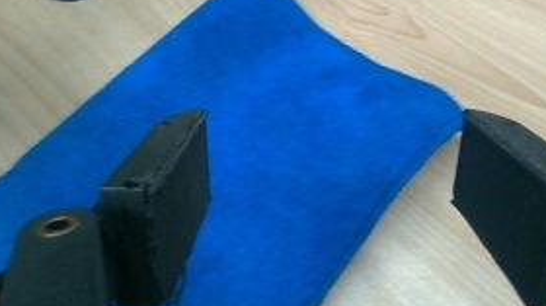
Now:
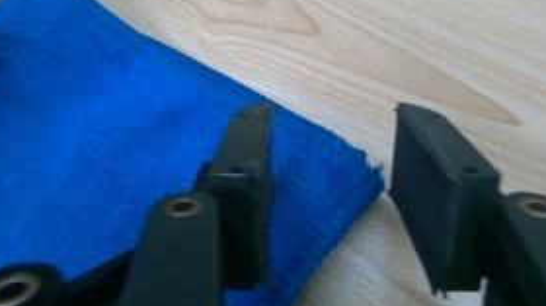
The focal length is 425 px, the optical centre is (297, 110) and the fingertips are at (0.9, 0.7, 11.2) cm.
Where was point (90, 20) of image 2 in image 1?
[285, 4]
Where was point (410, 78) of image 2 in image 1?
[483, 73]
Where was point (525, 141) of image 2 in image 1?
out of view
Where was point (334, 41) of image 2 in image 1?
[434, 44]
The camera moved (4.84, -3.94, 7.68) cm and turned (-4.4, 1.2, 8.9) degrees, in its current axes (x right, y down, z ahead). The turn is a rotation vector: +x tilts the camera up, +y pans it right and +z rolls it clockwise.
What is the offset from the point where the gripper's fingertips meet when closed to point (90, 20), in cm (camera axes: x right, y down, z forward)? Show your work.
Same point in image 1: (285, 4)
Lens distortion: small
Corrected for the turn = (285, 4) rotated by (4.4, -1.2, -8.9) degrees = (257, -27)
Shift in x = 257 − 90 = 167 px
Pixels from centre = 257 − 297 = -40 px
Depth = (focal length × move right − pixels from centre × move ahead) / shift = (425 × 4.84 − (-40) × 7.68) / 167 = (2057 − (-307.2)) / 167 = 2364.2 / 167 = 14.2 cm
Right of the camera = (x − centre x) × depth / focal length = (90 − 297) × 14.2 / 425 = -6.9 cm
Down from the camera = (y − centre y) × depth / focal length = (20 − 110) × 14.2 / 425 = -3.0 cm
From the fingertips = (right, down, depth) − fingertips = (-6.9, -3.0, 14.2) − (0.9, 0.7, 11.2) = (-7.8, -3.7, 3.0) cm
Between the fingers? no
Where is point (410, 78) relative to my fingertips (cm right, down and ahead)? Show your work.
Same point in image 1: (483, 73)
Lens distortion: small
Corrected for the turn = (483, 73) rotated by (4.4, -1.2, -8.9) degrees = (464, 13)
Shift in y = 13 − 78 = -65 px
Pixels from centre = 13 − 110 = -97 px
Depth = (focal length × move down − pixels from centre × move ahead) / shift = (425 × (-3.94) − (-97) × 7.68) / (-65) = (-1674.5 − (-744.96)) / (-65) = -929.54 / (-65) = 14.3 cm
Right of the camera = (x − centre x) × depth / focal length = (410 − 297) × 14.3 / 425 = 3.8 cm
Down from the camera = (y − centre y) × depth / focal length = (78 − 110) × 14.3 / 425 = -1.1 cm
From the fingertips = (right, down, depth) − fingertips = (3.8, -1.1, 14.3) − (0.9, 0.7, 11.2) = (2.9, -1.8, 3.1) cm
Between the fingers? no
